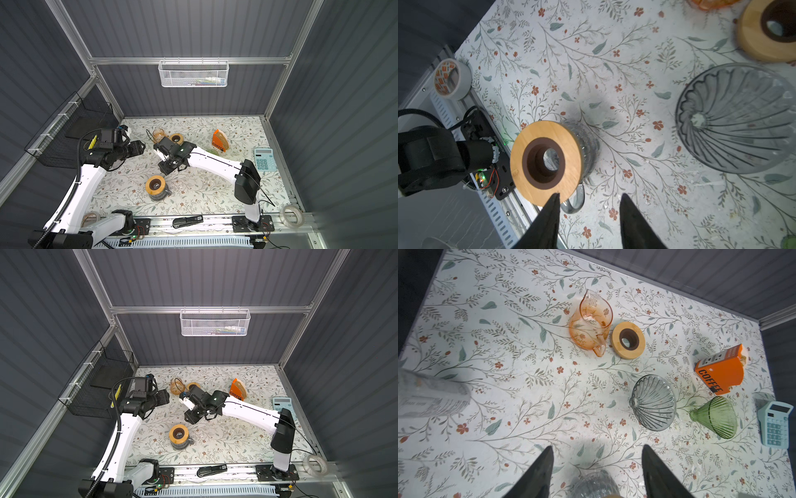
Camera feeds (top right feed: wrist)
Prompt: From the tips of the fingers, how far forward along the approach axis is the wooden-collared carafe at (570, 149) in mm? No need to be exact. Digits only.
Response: 74

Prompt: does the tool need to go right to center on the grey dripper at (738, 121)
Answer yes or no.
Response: yes

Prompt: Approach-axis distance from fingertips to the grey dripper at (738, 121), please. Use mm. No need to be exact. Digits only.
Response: 127

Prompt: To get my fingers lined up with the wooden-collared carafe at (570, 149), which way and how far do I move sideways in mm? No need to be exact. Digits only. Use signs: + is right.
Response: -22

